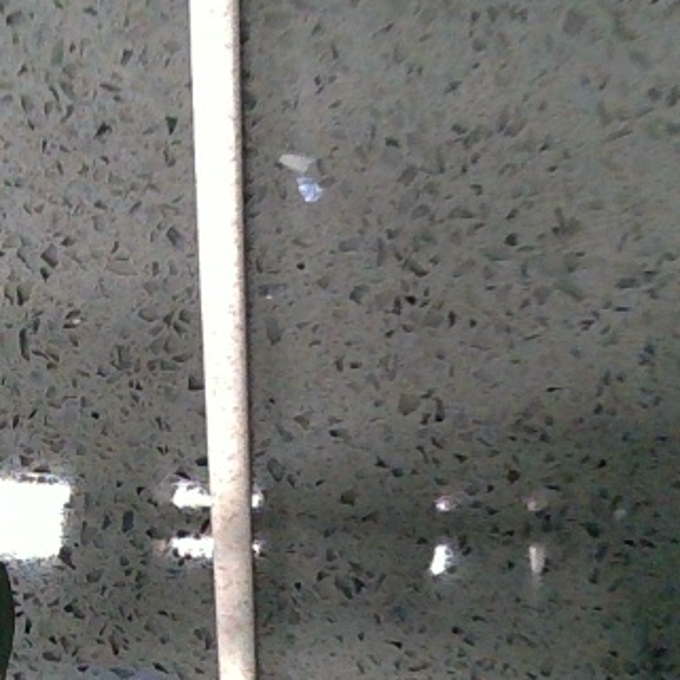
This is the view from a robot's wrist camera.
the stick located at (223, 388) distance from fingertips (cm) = 3.5
